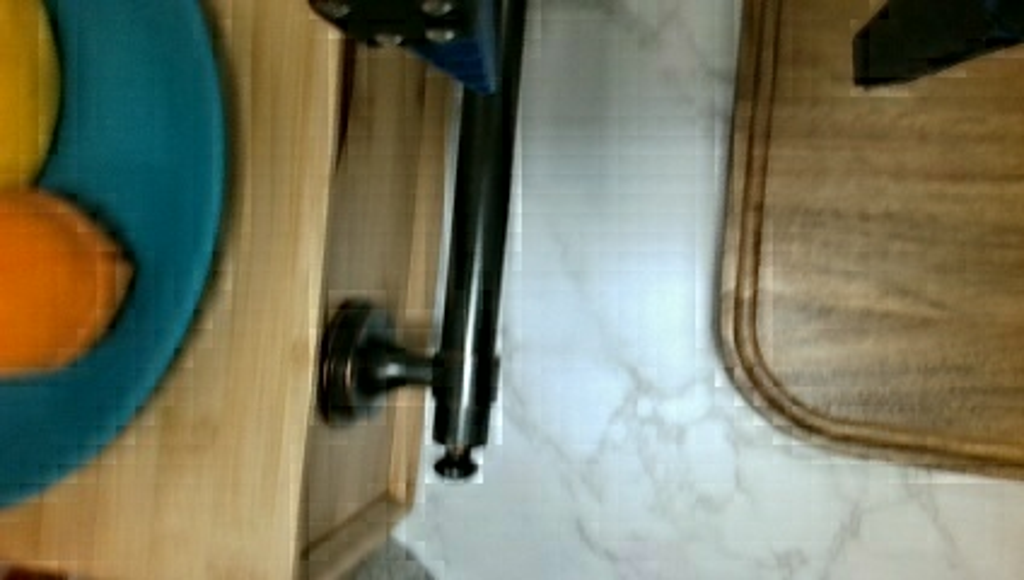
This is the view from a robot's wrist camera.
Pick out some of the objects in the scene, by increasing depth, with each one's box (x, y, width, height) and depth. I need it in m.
- orange fruit: [0, 191, 133, 186], 0.214 m
- yellow fruit: [0, 0, 60, 191], 0.232 m
- blue plate: [0, 0, 225, 507], 0.245 m
- brown wooden tray: [722, 0, 302, 476], 0.315 m

